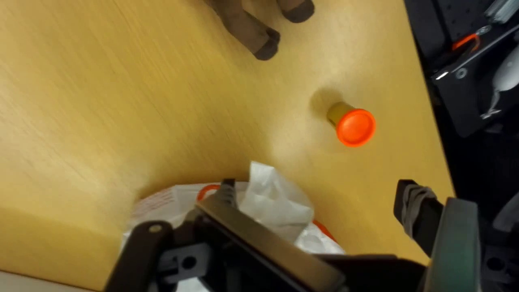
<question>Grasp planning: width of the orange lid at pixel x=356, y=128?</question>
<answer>Approx. 5.0 centimetres.</answer>
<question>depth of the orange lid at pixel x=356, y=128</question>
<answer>Approx. 38.2 centimetres.</answer>
